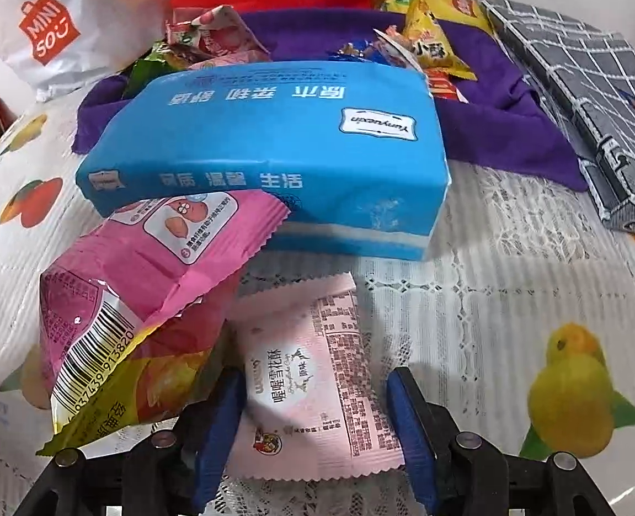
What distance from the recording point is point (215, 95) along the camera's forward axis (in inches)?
5.23

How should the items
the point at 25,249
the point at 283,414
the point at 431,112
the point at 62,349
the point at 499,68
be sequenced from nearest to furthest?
the point at 62,349
the point at 283,414
the point at 431,112
the point at 25,249
the point at 499,68

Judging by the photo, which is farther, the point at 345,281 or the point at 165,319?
the point at 345,281

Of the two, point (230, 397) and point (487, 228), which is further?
point (487, 228)

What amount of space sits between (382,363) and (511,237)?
0.322 feet

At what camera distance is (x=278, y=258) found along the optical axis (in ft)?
0.508

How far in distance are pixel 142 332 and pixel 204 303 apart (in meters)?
0.021

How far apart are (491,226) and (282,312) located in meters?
0.118

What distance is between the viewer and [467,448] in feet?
0.215

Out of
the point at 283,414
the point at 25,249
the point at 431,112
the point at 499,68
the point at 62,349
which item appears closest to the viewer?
the point at 62,349

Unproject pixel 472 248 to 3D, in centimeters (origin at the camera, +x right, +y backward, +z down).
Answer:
(7.6, -15.4, -0.6)

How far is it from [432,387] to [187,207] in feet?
0.360

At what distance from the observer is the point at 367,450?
0.091 m

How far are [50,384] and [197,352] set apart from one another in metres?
0.049

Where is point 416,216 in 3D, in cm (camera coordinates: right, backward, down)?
(3.6, -12.0, -1.6)

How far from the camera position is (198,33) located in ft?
0.672

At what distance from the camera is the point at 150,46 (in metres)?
0.332

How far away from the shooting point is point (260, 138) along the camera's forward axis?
11.5cm

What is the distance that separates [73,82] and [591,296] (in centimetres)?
57.0

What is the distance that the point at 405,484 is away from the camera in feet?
0.311

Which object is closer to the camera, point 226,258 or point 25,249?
point 226,258

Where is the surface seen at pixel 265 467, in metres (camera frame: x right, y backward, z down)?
(-0.016, -0.089, 0.064)

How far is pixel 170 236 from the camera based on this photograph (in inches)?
3.76
